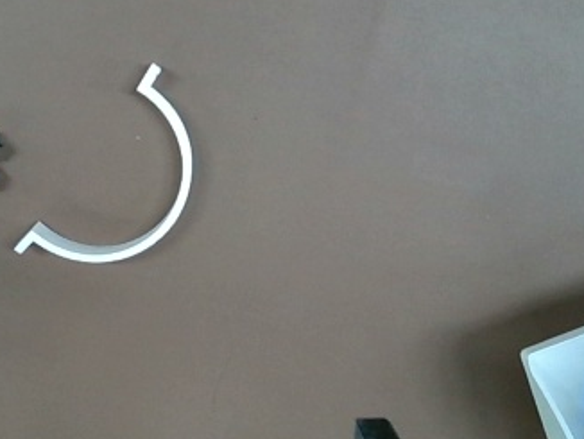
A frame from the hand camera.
1. The spot at pixel (509, 432) is how far from the camera?
It's about 67.2 cm away.
2. Not the pixel distance, the real one: how far is the spot at pixel (409, 402) from the spot at pixel (133, 233)?
Best guess: 29.0 cm.
3. Does the spot at pixel (133, 233) lie beyond 120 cm of the camera? Return a boolean.
false
4. If I'm looking through this camera, how far away is the spot at pixel (239, 181)?
59.0 cm, roughly.
5. What's the range from the camera to the spot at pixel (140, 267)?
The depth is 59.4 cm.
6. quick q: the spot at pixel (269, 241) under 120 cm from the cam? Return a boolean.
true
7. How far apart, point to point, are the spot at pixel (269, 241) and the spot at pixel (239, 181)?
Roughly 5.8 cm.
